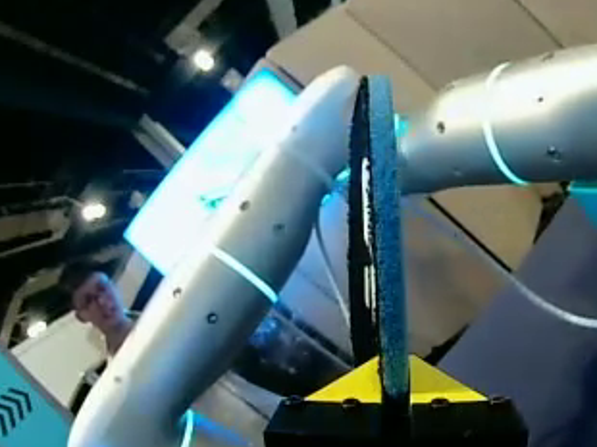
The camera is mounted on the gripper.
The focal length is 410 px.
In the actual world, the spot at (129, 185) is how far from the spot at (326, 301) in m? 4.18 metres
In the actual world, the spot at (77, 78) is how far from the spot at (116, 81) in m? 0.59 metres
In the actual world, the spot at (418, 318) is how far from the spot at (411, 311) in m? 0.07 metres
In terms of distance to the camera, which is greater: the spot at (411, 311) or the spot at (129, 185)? the spot at (129, 185)
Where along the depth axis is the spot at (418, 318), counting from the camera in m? 2.11 metres
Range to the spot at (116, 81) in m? 4.51 metres
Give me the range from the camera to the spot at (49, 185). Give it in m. 4.73 metres
